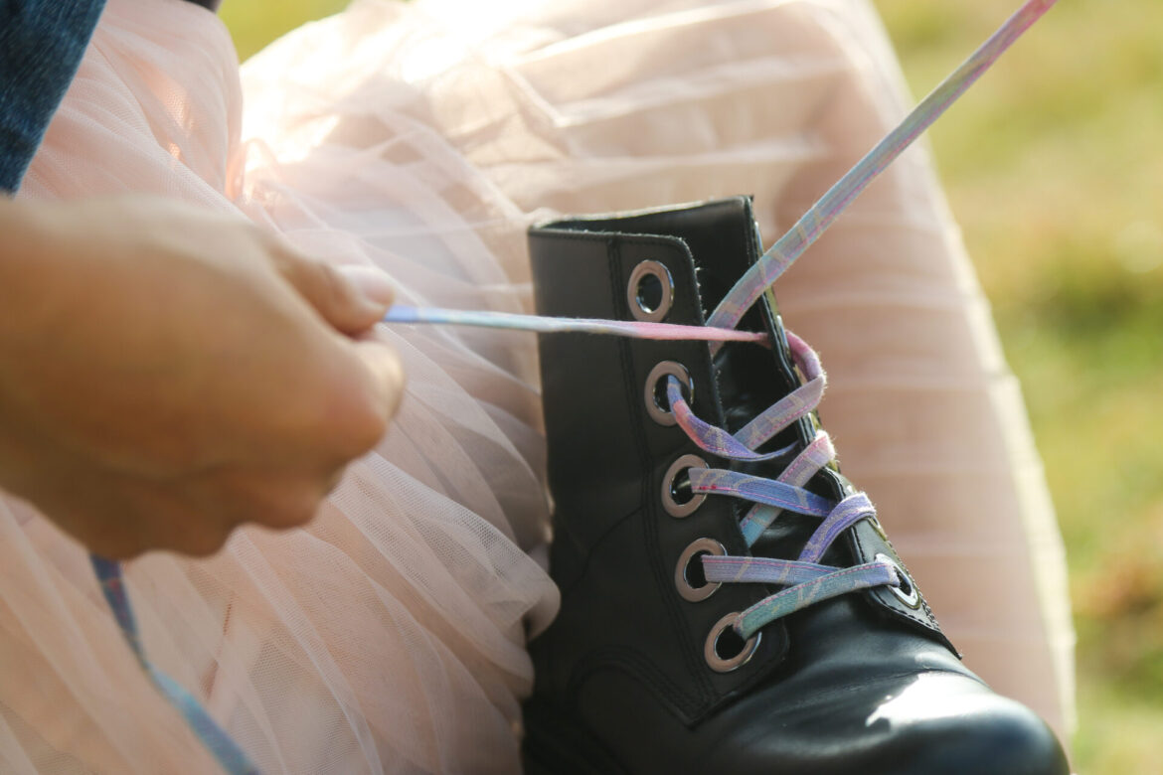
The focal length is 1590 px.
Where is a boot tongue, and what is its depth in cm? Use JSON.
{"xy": [751, 398], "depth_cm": 42.9}
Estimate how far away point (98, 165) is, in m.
0.380
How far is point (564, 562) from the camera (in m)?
0.455
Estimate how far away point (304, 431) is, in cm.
29.0
